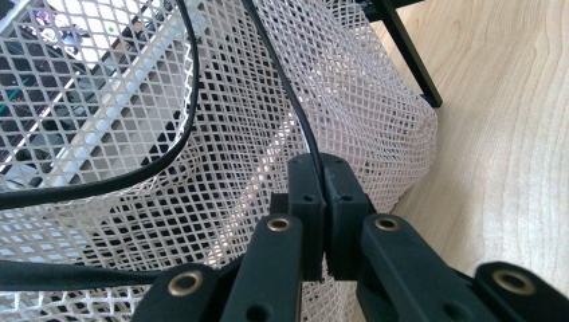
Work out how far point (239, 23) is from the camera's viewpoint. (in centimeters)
about 16.6 centimeters

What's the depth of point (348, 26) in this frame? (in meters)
about 0.198 meters

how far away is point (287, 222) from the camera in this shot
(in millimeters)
about 75 millimeters

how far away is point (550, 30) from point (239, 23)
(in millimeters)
about 319 millimeters

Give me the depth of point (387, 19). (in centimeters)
about 25.5 centimeters

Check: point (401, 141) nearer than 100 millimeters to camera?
no

